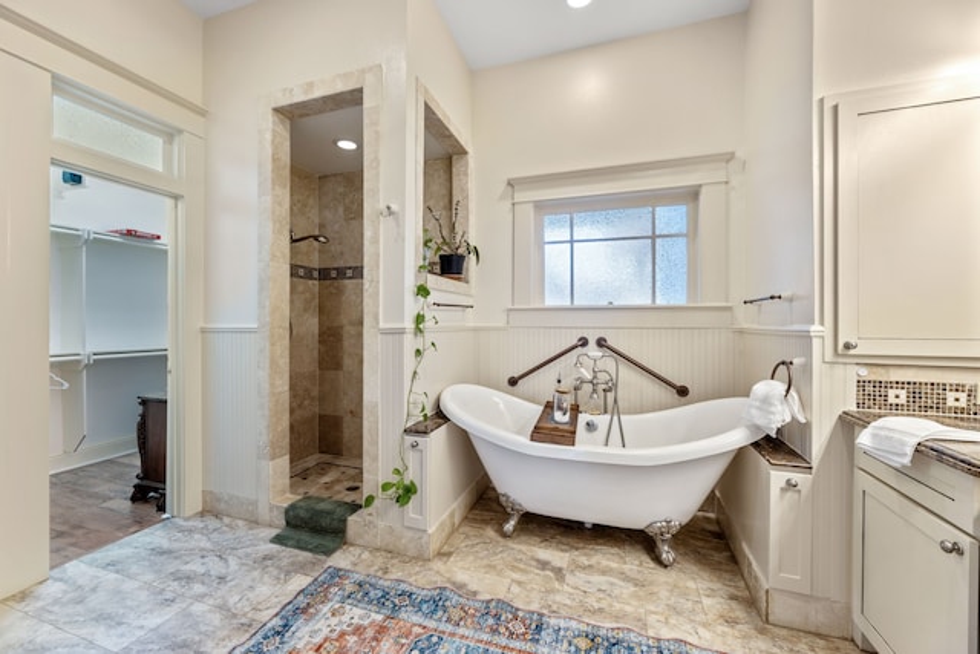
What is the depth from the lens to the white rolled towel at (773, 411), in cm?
151.5
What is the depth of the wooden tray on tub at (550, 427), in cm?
196.7
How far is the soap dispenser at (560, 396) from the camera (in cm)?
225.8
